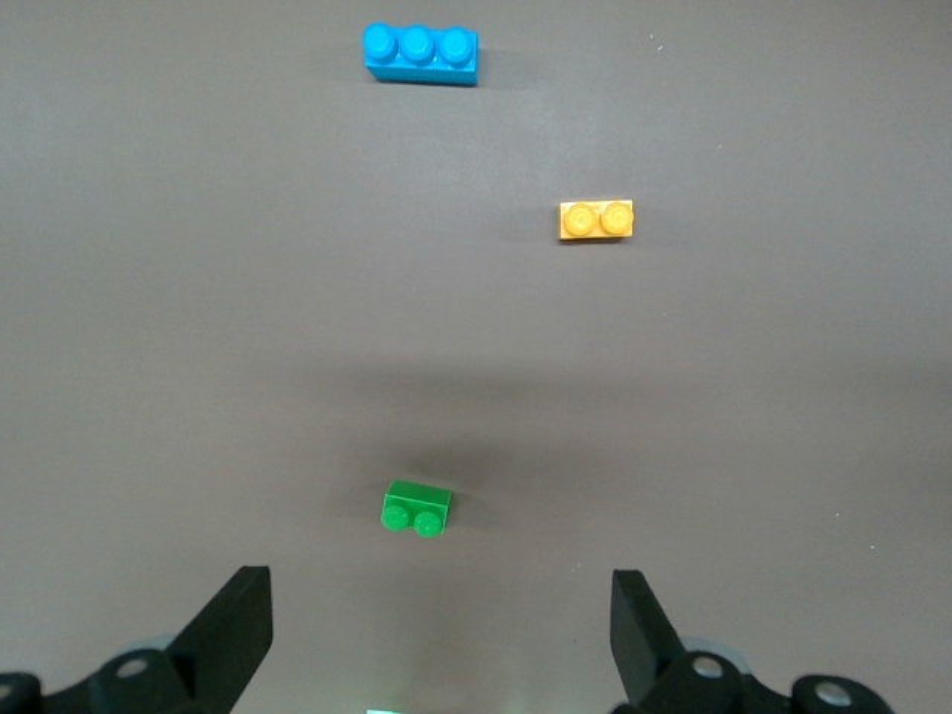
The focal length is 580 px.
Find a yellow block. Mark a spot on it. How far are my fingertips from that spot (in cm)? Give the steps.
Where the fingertips would meet: pixel (444, 581), depth ≈ 16.4 cm
Yellow block: pixel (583, 219), depth ≈ 48.9 cm
Ahead = object depth - fingertip depth = 48.9 - 16.4 = 32.5 cm
Right of the fingertips ≈ 9.8 cm
Down from the fingertips ≈ -18.5 cm
Total distance = sqrt(ahead^2 + right^2 + down^2) = sqrt(32.5^2 + 9.8^2 + (-18.5)^2) = 38.7 cm
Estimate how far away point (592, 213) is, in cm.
48.9
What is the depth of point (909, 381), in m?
0.550
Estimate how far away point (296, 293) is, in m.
0.559
